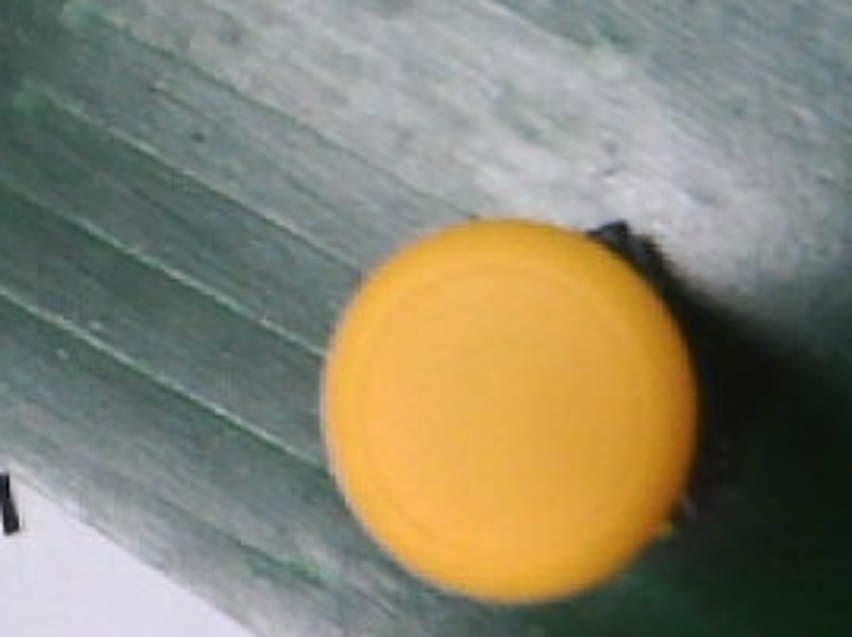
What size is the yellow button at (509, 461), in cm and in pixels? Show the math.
True span ≈ 3.8 cm
Opposite edges: (509, 220), (509, 600)
Span in the image = 600 - 220 = 380 px
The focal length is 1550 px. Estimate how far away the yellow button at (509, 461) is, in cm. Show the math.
Depth = focal length * true span / span in the image = 1550 * 3.8 / 380 = 15.5 cm
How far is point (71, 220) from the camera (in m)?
0.232
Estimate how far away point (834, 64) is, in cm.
21.9
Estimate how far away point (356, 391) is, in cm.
15.4
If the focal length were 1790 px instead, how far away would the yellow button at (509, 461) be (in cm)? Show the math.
Depth = focal length * true span / span in the image = 1790 * 3.8 / 380 = 17.9 cm
